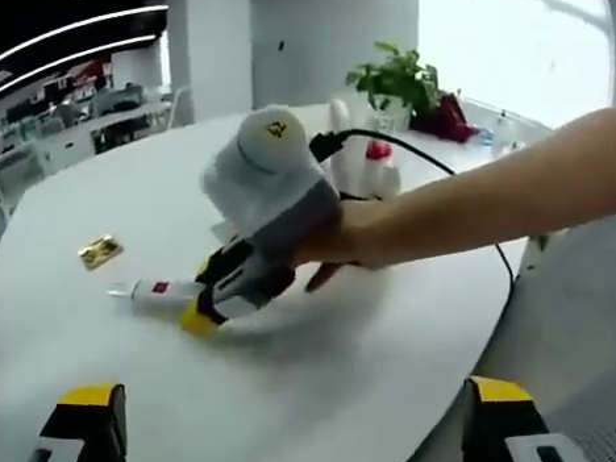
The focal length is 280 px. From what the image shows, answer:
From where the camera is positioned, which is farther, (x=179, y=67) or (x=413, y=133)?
(x=179, y=67)

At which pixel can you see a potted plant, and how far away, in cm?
[398, 88], 88.6 cm

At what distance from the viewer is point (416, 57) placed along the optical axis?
0.927 metres

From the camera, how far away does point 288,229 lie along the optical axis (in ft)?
0.570

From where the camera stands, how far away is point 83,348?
196mm

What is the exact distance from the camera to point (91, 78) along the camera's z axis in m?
3.610

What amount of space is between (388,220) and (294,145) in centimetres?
7.4

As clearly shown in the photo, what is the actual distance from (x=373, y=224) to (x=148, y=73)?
6.420 metres

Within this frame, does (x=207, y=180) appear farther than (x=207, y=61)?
No

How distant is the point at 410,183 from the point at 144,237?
1.619 ft

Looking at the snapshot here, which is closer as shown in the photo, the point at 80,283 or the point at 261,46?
the point at 80,283

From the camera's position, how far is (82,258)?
0.312 meters

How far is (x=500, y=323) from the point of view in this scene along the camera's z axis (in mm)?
244

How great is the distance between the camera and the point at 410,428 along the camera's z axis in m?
0.160

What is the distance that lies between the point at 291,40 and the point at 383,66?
254.7cm

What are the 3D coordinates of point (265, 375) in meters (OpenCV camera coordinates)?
(-0.034, 0.116, 0.201)

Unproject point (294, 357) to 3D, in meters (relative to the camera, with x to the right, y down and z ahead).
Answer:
(-0.011, 0.106, 0.217)

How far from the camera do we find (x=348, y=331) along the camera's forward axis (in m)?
0.241
